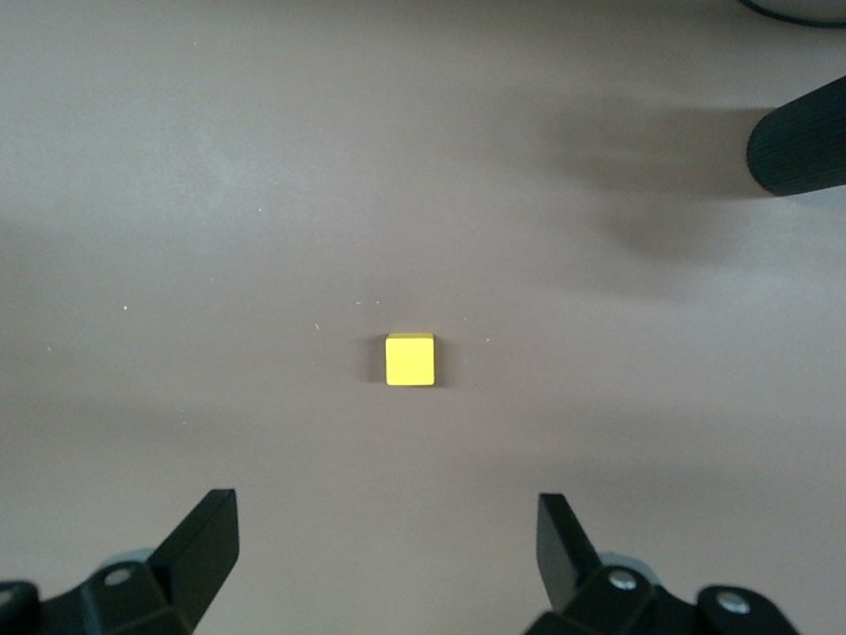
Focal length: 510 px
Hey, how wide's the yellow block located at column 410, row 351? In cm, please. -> 5.0 centimetres, roughly.
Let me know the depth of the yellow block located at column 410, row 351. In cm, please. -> The yellow block located at column 410, row 351 sits about 53.5 centimetres away.
